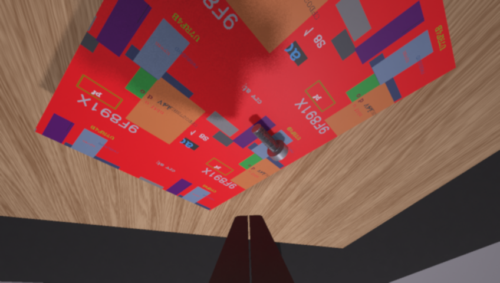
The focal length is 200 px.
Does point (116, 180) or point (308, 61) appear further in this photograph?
point (116, 180)

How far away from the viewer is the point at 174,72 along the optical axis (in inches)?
4.61

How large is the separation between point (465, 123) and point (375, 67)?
0.166m

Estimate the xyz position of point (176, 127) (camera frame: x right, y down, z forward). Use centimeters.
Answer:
(-5.2, -1.0, 14.4)

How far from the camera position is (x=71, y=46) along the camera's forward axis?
0.452ft

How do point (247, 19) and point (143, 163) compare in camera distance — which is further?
point (143, 163)

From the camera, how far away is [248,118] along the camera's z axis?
0.465 feet

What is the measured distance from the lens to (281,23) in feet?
0.339

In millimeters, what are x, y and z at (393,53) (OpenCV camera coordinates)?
(82, -51, 116)

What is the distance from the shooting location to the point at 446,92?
7.00 inches

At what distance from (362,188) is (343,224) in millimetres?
106

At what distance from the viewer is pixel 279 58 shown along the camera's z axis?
115 millimetres

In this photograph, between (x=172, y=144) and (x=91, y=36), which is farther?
(x=172, y=144)

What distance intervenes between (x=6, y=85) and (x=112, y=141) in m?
0.093

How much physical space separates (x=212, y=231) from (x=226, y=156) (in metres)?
0.219

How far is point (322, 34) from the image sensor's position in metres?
0.108

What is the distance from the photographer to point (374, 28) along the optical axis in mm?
107
